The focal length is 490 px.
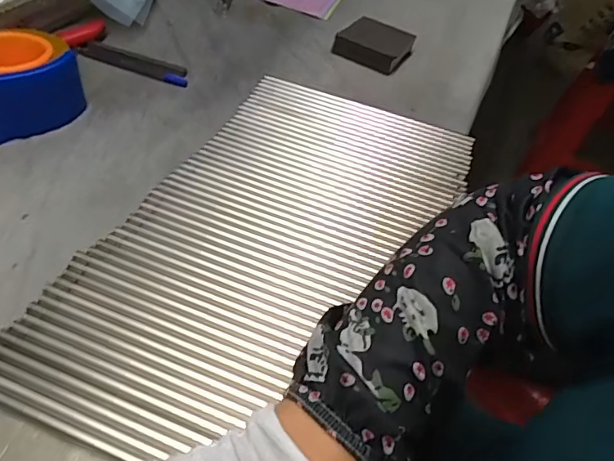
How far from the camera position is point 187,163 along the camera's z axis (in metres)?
0.43

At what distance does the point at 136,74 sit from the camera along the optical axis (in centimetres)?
50.8

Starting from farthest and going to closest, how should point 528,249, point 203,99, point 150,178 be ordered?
1. point 203,99
2. point 150,178
3. point 528,249

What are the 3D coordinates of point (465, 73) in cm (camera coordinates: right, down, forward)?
(18.7, -18.6, 58.7)

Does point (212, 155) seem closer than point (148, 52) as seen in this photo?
Yes

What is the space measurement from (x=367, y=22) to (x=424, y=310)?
0.44m

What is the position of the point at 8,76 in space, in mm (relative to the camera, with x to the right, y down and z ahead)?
(-244, -126, 395)

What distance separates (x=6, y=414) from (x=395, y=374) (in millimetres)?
220

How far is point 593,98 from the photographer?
1288 mm

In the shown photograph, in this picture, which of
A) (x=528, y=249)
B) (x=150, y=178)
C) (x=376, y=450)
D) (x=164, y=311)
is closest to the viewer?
(x=376, y=450)

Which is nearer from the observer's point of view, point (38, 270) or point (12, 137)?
point (38, 270)

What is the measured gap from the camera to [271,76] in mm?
532

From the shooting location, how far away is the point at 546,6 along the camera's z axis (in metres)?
0.77

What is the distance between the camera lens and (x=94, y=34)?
531 millimetres

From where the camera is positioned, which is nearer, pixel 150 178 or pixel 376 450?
pixel 376 450

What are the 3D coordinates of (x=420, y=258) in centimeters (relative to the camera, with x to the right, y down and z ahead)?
(6.3, 1.6, 27.9)

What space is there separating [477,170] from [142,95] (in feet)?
3.65

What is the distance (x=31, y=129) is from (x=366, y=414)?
0.38 meters

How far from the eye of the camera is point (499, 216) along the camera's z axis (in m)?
0.28

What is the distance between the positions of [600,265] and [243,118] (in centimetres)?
34.4

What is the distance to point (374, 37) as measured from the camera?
0.58 meters

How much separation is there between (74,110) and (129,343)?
0.830 feet

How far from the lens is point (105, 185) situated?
40.7 cm
